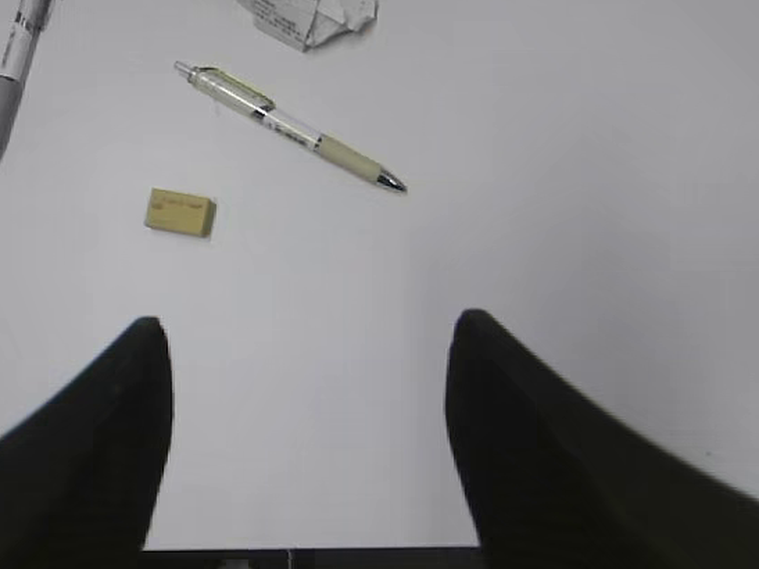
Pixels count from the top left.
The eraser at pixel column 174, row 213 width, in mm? 20 mm
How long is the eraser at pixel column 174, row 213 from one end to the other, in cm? 3.4 cm
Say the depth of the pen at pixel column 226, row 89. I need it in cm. 37.8 cm
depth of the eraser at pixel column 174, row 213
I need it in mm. 367 mm
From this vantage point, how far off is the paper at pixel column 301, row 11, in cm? 37.0 cm
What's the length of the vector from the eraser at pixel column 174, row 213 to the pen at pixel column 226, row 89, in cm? 7.5 cm
